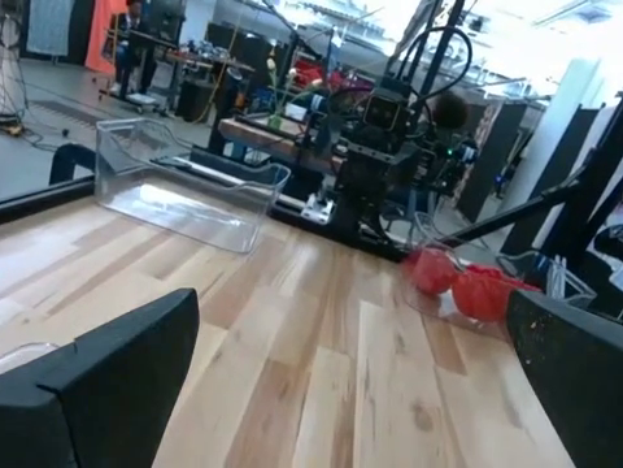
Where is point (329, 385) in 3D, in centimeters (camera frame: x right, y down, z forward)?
(1.6, 13.9, 38.4)

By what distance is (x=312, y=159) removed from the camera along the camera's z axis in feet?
5.888

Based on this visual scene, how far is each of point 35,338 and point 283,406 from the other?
0.200m

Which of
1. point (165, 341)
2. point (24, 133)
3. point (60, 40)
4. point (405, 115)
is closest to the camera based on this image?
point (165, 341)

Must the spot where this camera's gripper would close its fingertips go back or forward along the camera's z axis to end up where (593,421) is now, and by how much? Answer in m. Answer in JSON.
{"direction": "back", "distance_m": 0.032}

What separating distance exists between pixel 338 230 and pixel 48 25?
225.85 inches

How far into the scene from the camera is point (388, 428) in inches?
14.06

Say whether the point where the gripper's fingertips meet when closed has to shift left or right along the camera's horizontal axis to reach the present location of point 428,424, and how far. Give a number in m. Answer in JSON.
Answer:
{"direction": "right", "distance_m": 0.095}

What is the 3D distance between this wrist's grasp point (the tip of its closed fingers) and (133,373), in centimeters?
5.6

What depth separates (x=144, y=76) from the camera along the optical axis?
5223 millimetres

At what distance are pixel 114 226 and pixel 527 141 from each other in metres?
4.857

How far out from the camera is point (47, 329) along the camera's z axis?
0.337 meters

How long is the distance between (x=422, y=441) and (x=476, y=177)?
444.4cm

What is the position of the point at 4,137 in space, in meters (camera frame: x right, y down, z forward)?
(-2.374, -0.747, 3.269)

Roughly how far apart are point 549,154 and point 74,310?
16.002ft

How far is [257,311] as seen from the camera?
1.523 ft

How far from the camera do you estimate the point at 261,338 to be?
419 millimetres

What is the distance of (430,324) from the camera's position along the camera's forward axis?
0.570 m

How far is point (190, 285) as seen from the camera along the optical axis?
1.538 feet

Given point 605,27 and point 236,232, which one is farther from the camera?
point 605,27

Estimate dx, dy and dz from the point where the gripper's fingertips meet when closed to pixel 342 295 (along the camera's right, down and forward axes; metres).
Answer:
(0.029, 0.063, 0.457)

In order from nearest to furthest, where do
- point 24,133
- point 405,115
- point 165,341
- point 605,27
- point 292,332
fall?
point 165,341 → point 292,332 → point 405,115 → point 24,133 → point 605,27

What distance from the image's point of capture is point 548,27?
4.486m

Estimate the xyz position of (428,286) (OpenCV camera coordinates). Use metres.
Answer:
(0.185, 0.083, 0.656)

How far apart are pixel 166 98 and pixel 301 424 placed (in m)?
5.818

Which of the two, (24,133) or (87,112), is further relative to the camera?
(87,112)

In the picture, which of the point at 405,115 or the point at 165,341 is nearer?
the point at 165,341
